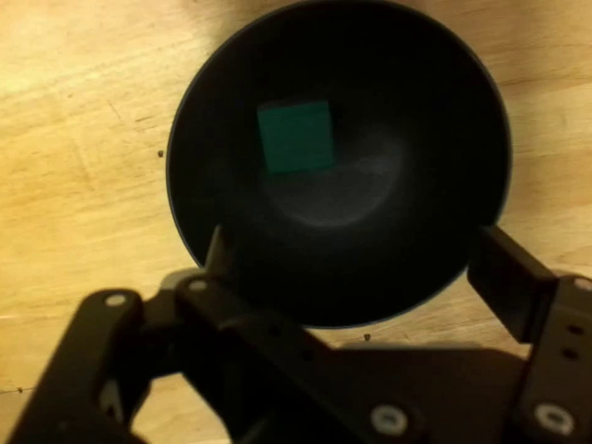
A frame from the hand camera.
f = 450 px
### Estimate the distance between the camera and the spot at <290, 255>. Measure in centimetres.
~30.4 centimetres

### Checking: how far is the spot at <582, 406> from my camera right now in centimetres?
~7.1 centimetres

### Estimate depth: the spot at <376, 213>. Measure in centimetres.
~30.7 centimetres

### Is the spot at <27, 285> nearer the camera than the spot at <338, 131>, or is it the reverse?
the spot at <338, 131>

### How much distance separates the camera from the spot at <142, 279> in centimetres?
~35.1 centimetres

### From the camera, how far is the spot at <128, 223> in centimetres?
~33.6 centimetres

